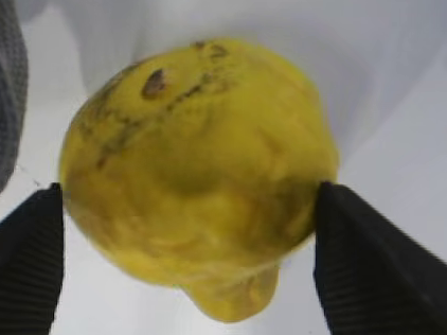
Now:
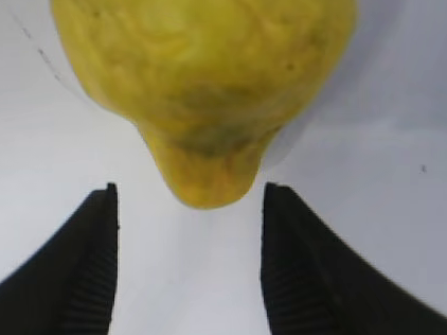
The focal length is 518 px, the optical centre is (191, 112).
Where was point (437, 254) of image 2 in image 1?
hidden
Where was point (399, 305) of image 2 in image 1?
on the gripper
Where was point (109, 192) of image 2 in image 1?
on the gripper
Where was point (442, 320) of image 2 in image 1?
on the gripper
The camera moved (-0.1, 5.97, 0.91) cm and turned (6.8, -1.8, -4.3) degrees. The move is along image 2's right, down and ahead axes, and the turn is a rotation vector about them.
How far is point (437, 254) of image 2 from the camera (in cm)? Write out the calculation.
Same point in image 1: hidden, so can't triangulate
Estimated depth ≈ 17.0 cm
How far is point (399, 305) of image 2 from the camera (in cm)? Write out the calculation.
Same point in image 1: it moves with the camera, so can't triangulate
Estimated depth ≈ 7.3 cm
